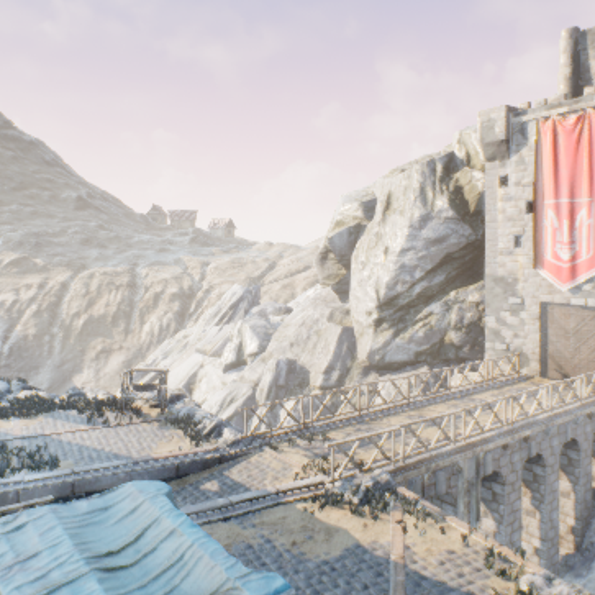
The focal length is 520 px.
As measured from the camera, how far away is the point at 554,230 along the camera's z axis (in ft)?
92.7

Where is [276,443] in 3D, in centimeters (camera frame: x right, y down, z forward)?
(-81, 488, 1825)

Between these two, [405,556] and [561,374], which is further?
[561,374]

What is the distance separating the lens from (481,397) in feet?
83.2

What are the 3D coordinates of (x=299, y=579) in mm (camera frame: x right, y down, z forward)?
(-37, 5657, 11176)

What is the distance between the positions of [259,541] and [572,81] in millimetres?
31578

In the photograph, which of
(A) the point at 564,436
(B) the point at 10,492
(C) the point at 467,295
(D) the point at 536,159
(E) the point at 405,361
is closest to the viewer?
(B) the point at 10,492

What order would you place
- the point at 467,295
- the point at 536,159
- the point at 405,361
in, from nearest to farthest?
the point at 536,159 < the point at 467,295 < the point at 405,361

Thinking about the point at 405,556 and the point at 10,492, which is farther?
the point at 10,492

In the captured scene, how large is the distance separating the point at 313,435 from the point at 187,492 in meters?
5.32

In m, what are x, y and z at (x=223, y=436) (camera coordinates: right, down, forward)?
(-2.72, 4.94, 19.06)

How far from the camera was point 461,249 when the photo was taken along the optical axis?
3404 cm

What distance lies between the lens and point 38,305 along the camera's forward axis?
62.6m

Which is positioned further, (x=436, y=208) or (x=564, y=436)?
(x=436, y=208)

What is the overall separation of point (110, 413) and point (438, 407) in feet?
45.2

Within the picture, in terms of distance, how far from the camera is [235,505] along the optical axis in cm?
1393

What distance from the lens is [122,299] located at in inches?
2620

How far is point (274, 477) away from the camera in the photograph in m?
16.2

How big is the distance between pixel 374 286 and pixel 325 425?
1825 cm

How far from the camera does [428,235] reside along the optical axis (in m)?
34.8

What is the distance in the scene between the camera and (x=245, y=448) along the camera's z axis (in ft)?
58.4

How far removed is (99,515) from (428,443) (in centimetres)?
1386

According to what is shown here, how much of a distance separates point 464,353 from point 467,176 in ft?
37.0
